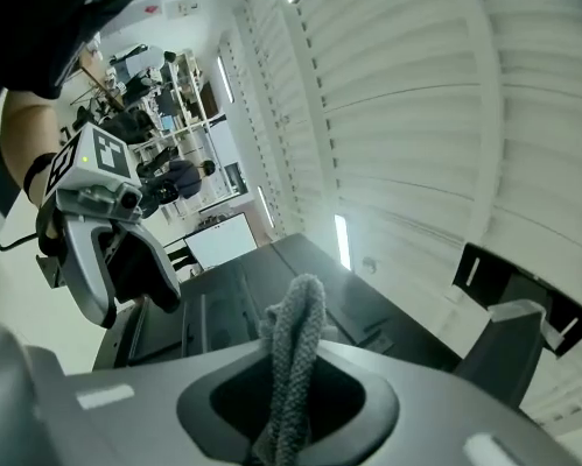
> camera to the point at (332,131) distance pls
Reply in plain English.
The camera is 1.93 m from the point at (332,131).
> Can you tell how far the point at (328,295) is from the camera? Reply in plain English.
0.34 m from the camera.
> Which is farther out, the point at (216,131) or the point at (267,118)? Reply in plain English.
That would be the point at (216,131).
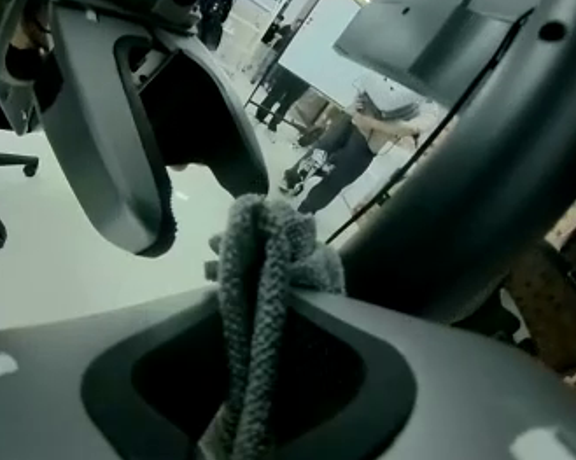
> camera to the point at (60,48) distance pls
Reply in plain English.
The camera is 0.05 m from the point at (60,48).
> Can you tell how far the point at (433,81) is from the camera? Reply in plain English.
0.23 m from the camera.
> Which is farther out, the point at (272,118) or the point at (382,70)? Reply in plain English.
That would be the point at (272,118).
